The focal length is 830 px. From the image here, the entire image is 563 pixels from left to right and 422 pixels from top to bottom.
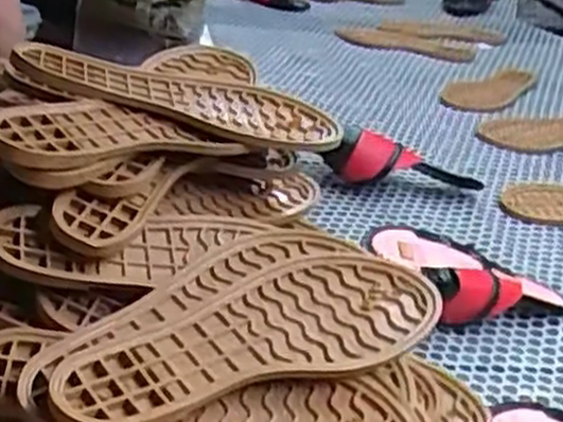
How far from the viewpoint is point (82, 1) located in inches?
52.68

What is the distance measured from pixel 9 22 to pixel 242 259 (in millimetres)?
713

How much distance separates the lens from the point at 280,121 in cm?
63.2

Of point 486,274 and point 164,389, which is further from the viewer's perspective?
point 486,274

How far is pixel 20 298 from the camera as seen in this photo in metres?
0.525

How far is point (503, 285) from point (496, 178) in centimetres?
29.5

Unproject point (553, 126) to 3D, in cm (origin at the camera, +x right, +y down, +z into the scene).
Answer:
(37.7, -12.1, 124.4)

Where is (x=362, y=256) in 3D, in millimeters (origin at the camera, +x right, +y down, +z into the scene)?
(52, 30, 570)

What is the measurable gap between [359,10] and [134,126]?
130.4cm

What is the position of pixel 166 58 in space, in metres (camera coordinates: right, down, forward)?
(-0.094, -0.126, 0.677)

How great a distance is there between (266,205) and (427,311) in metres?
0.159

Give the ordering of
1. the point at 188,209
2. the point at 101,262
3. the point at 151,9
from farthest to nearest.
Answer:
the point at 151,9 > the point at 188,209 > the point at 101,262

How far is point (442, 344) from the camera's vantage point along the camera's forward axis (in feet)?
2.587

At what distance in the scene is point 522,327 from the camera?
2.738ft

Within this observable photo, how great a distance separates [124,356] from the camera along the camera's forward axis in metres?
0.471

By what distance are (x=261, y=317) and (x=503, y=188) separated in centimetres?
63.3

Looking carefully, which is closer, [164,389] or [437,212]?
[164,389]

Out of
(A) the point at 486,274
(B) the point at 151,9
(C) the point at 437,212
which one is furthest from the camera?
(B) the point at 151,9

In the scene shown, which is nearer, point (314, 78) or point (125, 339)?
point (125, 339)

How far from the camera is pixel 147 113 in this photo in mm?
585

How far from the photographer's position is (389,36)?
1567 mm

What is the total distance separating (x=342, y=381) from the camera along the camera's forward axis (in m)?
0.499

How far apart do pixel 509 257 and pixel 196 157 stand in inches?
19.43
